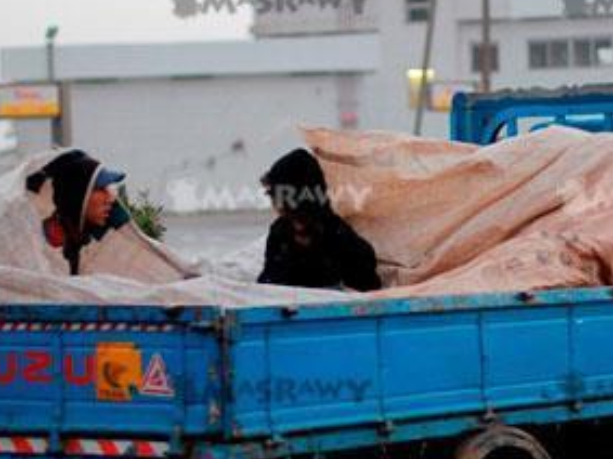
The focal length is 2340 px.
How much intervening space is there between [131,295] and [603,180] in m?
2.57

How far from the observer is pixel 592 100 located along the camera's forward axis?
12123mm

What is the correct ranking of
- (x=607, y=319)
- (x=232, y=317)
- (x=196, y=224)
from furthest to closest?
(x=196, y=224), (x=607, y=319), (x=232, y=317)

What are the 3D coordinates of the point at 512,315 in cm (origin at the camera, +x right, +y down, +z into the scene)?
(77, 32, 872)

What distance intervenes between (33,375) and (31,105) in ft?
224

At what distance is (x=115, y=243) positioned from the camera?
10200 mm

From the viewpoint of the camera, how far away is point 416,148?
1076 cm

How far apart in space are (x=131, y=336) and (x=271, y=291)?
168 centimetres

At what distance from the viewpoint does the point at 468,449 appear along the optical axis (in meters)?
8.49

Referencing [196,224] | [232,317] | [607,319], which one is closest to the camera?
[232,317]

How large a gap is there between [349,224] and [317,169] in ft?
1.72

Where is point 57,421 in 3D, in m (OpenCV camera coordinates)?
(-0.84, 0.65, 7.98)

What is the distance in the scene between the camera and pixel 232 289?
935 centimetres

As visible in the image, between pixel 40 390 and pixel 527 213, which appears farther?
pixel 527 213

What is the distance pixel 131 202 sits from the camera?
1610 cm

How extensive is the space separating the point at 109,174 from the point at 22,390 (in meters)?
2.24

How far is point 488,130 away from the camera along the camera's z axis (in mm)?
12618

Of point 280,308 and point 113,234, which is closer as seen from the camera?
point 280,308

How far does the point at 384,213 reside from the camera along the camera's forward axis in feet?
34.9

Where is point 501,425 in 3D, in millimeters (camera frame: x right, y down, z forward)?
(727, 732, 8705)

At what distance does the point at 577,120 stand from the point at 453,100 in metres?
0.93

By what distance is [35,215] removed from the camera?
32.1ft
